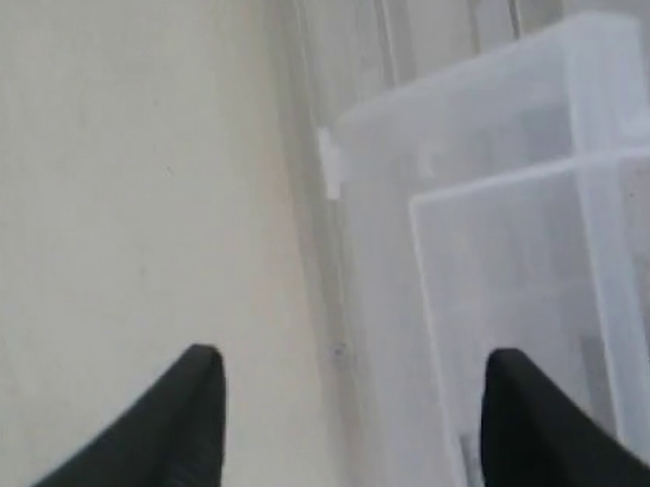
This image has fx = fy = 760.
How far off is point <596, 483> from whoever took this picture?
=> 8.1 cm
Which of point <93, 381> or point <299, 313> is the shorter distance from the camera?
=> point <93, 381>
Work out how far point <115, 195> is from the camera's viewpoint.
=> 30.3 cm
quick q: point <14, 410> under 50 cm from the cam? Return a boolean.
=> true
Find the depth of point <214, 234>.
=> 32.3 cm
